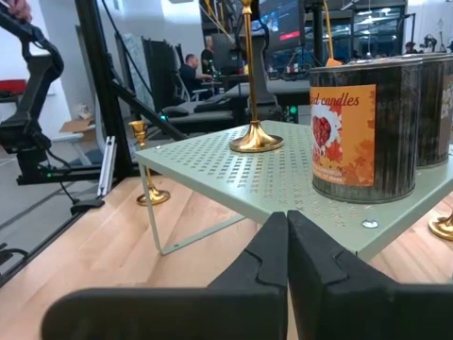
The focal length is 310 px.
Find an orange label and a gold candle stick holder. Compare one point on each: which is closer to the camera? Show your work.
Orange label: pixel (342, 104), depth ≈ 19.1 cm
Gold candle stick holder: pixel (443, 225), depth ≈ 43.8 cm
Comparison: 19.1 < 43.8
Closer to the camera: orange label
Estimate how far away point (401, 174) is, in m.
0.20
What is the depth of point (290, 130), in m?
0.44
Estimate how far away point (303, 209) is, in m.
0.21
